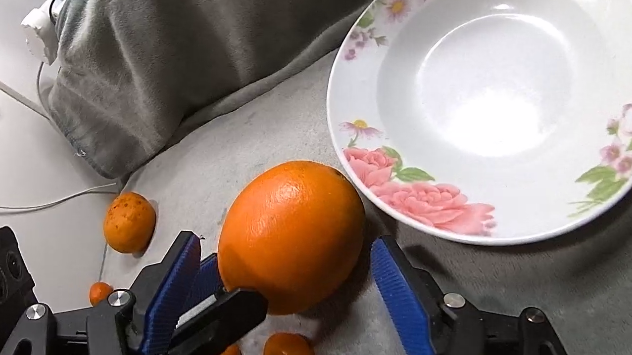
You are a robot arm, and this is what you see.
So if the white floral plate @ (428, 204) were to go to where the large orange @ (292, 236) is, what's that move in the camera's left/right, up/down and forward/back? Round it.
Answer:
5 centimetres to the left, 1 centimetre down, 1 centimetre forward
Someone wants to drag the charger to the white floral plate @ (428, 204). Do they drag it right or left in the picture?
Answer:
right
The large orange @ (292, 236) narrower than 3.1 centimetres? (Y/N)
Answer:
N
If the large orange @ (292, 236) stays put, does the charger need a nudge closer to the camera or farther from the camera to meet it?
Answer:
closer
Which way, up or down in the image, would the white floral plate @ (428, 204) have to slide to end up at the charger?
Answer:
up
